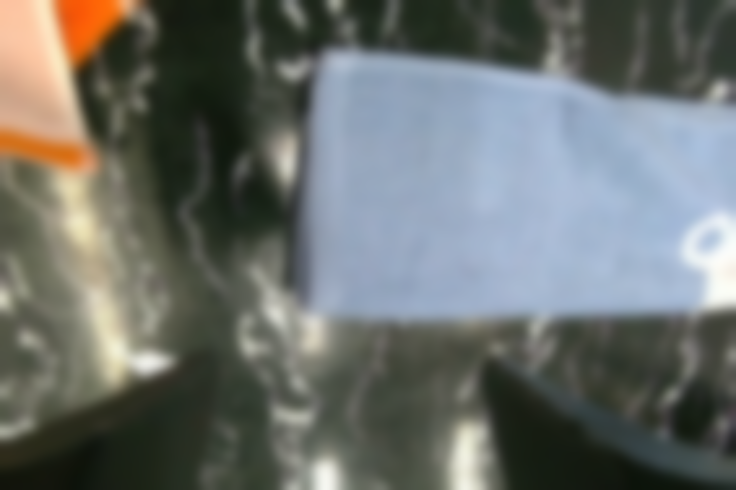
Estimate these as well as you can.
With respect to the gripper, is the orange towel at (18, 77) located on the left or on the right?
I'm going with left.
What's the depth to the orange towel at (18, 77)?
About 17.5 centimeters.
